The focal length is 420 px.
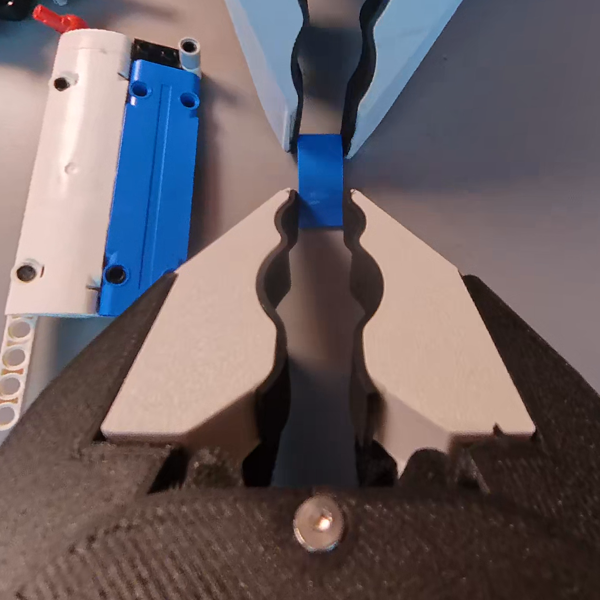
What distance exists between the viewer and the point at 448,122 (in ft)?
0.514

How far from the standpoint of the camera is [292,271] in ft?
0.502

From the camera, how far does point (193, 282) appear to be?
0.095 m

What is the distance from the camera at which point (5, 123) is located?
0.495 feet

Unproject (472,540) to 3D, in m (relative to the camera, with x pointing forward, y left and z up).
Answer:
(0.053, -0.020, -0.027)

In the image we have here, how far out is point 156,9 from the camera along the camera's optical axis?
0.154m

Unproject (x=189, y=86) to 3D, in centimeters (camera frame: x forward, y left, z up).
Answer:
(14.4, 4.0, 7.9)

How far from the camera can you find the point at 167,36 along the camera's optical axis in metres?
0.154

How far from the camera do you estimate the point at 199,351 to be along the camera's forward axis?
80 mm

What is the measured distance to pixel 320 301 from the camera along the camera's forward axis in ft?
0.502

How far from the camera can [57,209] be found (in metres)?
0.129

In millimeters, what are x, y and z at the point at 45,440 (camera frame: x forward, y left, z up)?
(69, 37, -19)
